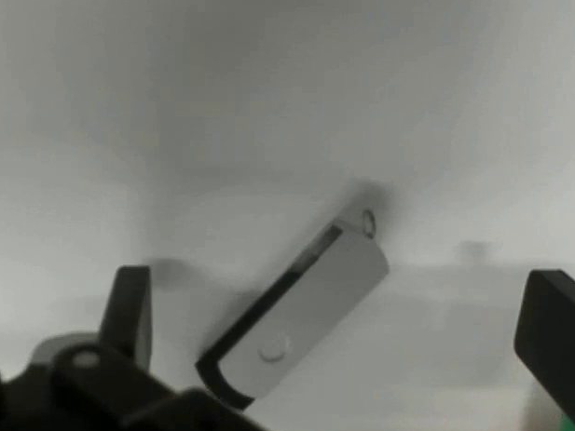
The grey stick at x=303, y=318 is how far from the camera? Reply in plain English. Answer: Maybe 6.8 inches.
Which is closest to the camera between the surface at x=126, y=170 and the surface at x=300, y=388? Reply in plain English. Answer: The surface at x=126, y=170 is nearer the lens.
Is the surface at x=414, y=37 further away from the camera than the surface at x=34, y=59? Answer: yep
